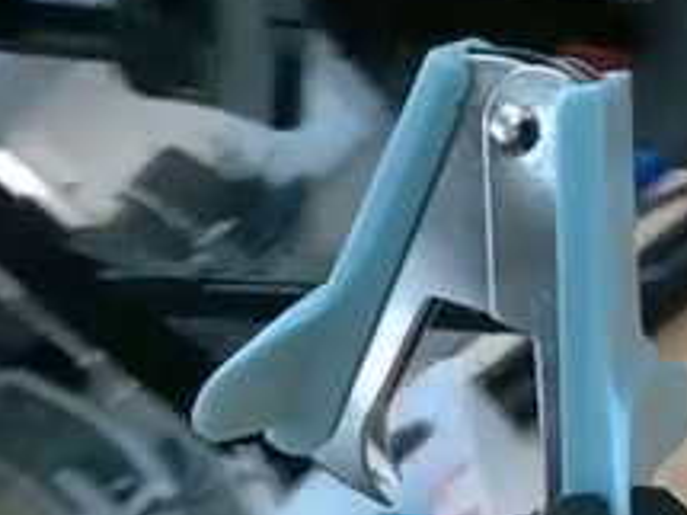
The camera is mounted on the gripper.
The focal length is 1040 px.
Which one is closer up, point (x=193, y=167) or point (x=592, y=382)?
point (x=592, y=382)
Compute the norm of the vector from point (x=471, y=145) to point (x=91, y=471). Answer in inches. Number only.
141.9
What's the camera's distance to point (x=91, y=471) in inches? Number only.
139.1
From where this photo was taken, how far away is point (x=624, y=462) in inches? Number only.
3.9
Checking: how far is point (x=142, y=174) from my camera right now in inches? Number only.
191.6
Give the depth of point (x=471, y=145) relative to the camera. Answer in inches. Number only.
4.0
